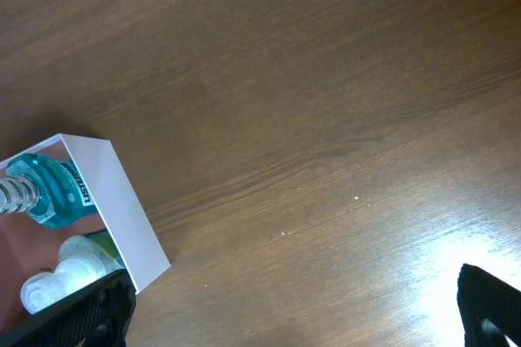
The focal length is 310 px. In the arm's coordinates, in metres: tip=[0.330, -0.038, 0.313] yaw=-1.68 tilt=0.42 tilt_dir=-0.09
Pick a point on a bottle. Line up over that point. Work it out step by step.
Bottle: at (41, 189)
Spot straight below the gripper: (287, 197)
Offset right in the image ≈ -0.227 m
Offset up in the image ≈ 0.017 m
Image right, in the arm's axes = (cos(yaw), sin(yaw)) = (cos(-1.68), sin(-1.68)) = (-0.109, -0.994)
Image up, in the arm's axes = (-sin(yaw), cos(yaw)) = (0.994, -0.109)
Move = offset right × image right + offset up × image up = -0.227 × (-0.109, -0.994) + 0.017 × (0.994, -0.109) = (0.042, 0.224) m
Goal = tip + move = (0.330, -0.038) + (0.042, 0.224) = (0.372, 0.186) m
Distance to move = √(0.042² + 0.224²) = 0.228 m
Lined up to begin with (within 0.02 m)? 0.228 ≥ 0.02, so no
